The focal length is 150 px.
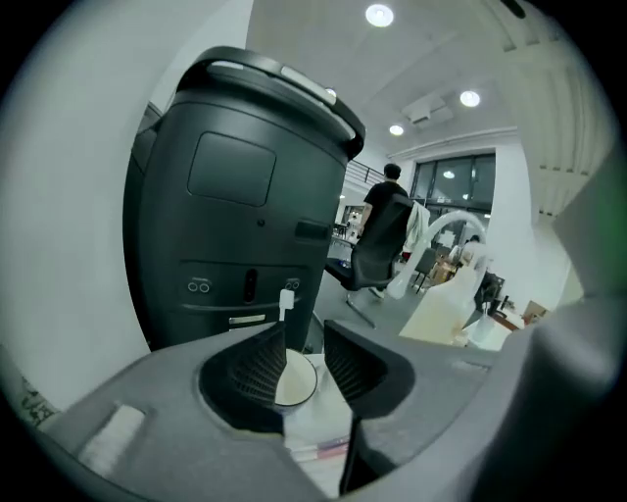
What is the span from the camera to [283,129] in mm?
265

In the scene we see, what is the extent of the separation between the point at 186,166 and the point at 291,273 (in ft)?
1.109

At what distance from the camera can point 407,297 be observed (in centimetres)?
199.5

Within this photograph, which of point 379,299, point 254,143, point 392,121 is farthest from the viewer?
point 392,121

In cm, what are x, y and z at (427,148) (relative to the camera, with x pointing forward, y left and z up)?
(393.1, -431.6, 367.2)

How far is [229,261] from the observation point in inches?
11.56

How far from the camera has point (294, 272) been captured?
1.303 feet

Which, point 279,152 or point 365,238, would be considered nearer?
point 279,152

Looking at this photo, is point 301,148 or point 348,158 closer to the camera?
point 301,148

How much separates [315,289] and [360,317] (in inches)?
40.79

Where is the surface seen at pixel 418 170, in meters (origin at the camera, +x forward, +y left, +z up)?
(4.871, -4.509, 3.252)

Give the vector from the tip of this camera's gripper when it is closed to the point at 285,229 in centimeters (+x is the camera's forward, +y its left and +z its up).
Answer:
(23.4, 6.5, 9.8)

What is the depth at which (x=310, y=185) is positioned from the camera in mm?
346

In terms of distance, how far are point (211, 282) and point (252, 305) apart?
121 millimetres

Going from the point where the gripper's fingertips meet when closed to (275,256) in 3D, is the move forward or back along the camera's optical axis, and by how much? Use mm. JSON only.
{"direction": "forward", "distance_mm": 240}

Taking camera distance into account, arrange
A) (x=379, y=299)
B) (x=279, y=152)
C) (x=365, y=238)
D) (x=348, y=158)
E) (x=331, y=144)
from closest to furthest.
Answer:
(x=279, y=152), (x=331, y=144), (x=348, y=158), (x=365, y=238), (x=379, y=299)

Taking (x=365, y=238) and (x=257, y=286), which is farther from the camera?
(x=365, y=238)

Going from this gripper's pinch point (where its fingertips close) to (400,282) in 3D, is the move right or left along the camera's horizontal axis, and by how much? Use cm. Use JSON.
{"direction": "right", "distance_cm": 13.4}

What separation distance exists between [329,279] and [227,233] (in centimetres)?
175.0

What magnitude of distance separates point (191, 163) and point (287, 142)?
19.9cm

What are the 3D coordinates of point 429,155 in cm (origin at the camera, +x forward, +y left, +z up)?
(401.2, -441.3, 343.9)

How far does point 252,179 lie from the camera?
270 millimetres

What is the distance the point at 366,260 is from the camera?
88.1 centimetres

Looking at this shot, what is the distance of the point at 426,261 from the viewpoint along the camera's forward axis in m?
1.999

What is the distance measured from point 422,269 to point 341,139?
2.495 m

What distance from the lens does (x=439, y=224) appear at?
0.617ft

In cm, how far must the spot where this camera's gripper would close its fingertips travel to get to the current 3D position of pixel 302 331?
48.3
